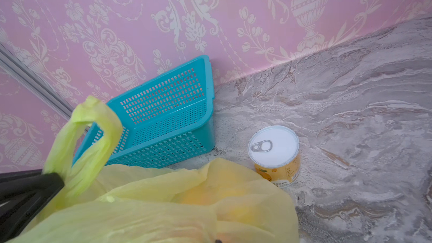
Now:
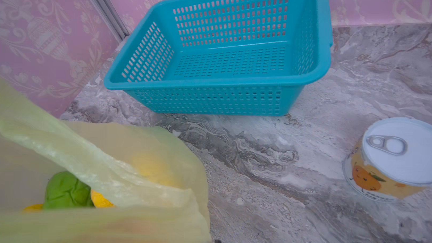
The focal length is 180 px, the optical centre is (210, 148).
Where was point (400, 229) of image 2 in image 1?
[298, 201]
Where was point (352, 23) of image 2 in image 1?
[248, 73]
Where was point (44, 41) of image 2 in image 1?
[19, 155]
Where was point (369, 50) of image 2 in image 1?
[259, 88]
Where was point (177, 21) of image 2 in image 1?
[126, 109]
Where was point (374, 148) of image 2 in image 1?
[256, 152]
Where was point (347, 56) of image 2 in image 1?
[246, 96]
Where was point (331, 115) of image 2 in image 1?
[243, 138]
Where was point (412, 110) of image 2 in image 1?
[290, 118]
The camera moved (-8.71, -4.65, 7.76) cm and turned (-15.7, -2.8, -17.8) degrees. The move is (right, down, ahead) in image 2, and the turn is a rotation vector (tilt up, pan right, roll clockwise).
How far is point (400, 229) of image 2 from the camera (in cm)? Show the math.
Match in image 1: (298, 201)
Lens distortion: small, but non-square pixels can throw off triangulation
Depth by eye ≈ 20.4 cm
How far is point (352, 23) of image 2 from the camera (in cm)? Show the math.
Match in image 1: (248, 73)
Lens distortion: small, but non-square pixels can throw off triangulation
Depth by eye ≈ 38.8 cm
